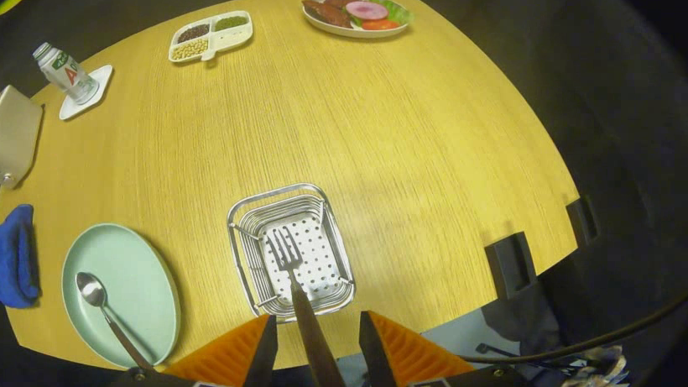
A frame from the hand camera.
farther target (the pale green plate located at x=135, y=277, the divided snack dish located at x=211, y=35) = the divided snack dish
depth to pixel x=125, y=324 = 209 mm
pixel x=420, y=114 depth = 343 mm
depth of pixel x=204, y=50 = 361 mm
measured depth of pixel x=180, y=250 = 260 mm
range the pale green plate located at x=135, y=277 to pixel x=125, y=324 = 79 mm
range to pixel x=441, y=340 = 992 mm
